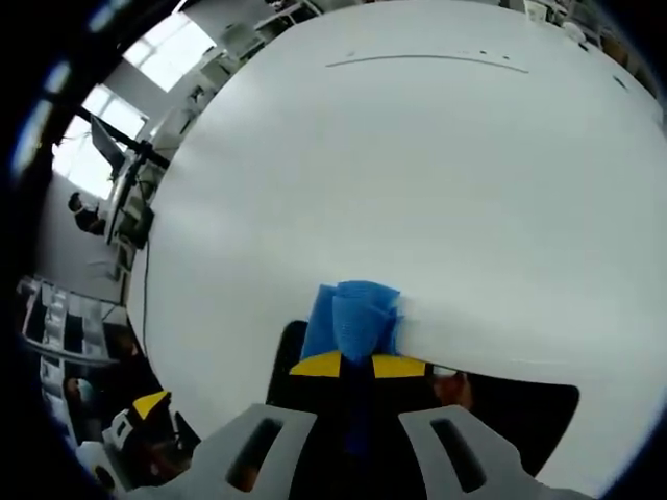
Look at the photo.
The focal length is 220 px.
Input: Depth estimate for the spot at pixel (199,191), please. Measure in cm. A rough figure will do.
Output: The depth is 28 cm.
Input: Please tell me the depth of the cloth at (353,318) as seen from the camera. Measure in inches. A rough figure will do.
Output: The cloth at (353,318) sits about 4 in away.
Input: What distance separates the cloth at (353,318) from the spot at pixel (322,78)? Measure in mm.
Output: Just about 323 mm.
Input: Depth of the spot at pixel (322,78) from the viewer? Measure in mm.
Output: Roughly 244 mm from the viewpoint.
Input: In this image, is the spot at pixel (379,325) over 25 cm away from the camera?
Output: No
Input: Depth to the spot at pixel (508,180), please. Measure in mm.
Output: 125 mm, roughly.
